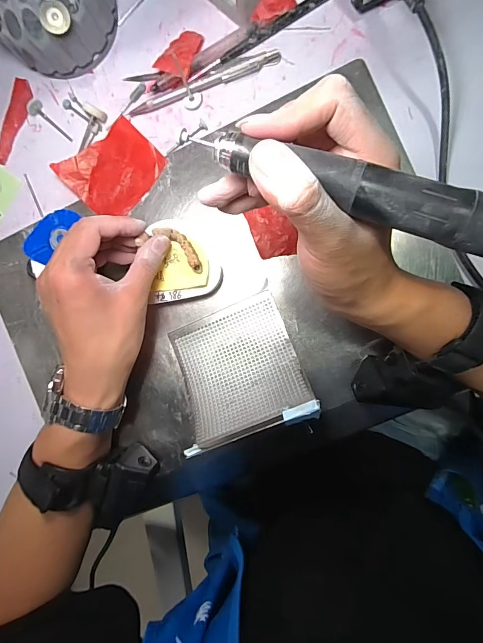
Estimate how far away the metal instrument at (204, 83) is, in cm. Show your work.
Edges: (130, 115), (281, 53)
Real size ≈ 14.4 cm
Apparent size = √((281 − 130)² + (115 − 53)²) = 163 px
Focal length ≈ 360 px
Distance from the camera = focal length × real size ÷ apparent size = 360 × 14.4 ÷ 163 = 31.8 cm
